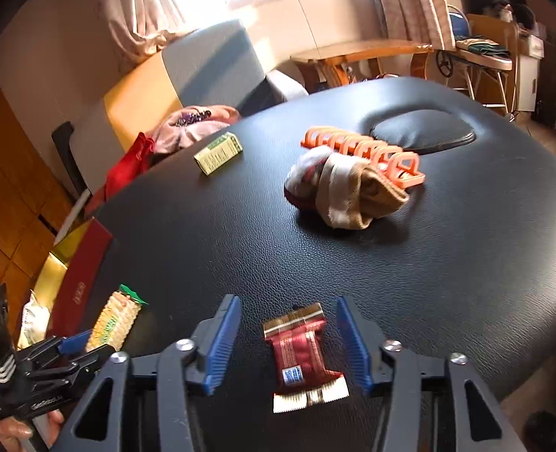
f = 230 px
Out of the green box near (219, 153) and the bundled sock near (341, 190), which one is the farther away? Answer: the green box
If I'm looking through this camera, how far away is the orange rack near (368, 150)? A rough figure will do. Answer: 194 millimetres
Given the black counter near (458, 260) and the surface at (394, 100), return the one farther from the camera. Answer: the surface at (394, 100)
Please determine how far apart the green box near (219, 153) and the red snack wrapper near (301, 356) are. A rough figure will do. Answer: 313 millimetres
